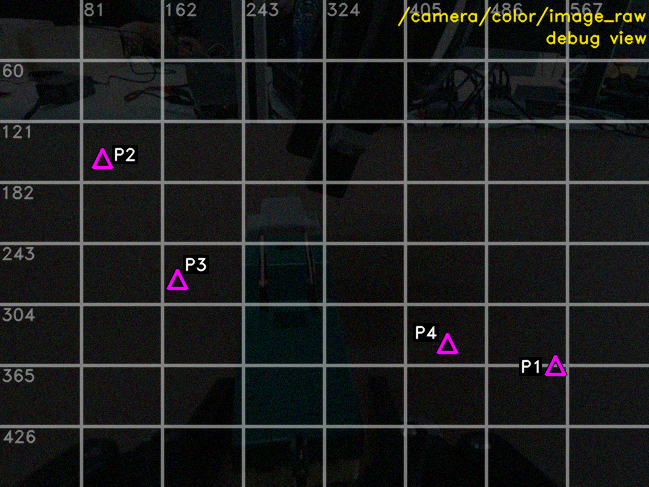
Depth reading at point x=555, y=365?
0.191 metres
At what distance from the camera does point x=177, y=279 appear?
0.237 metres
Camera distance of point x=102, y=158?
0.410 metres
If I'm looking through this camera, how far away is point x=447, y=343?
0.201 metres
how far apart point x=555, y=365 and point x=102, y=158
0.438 metres
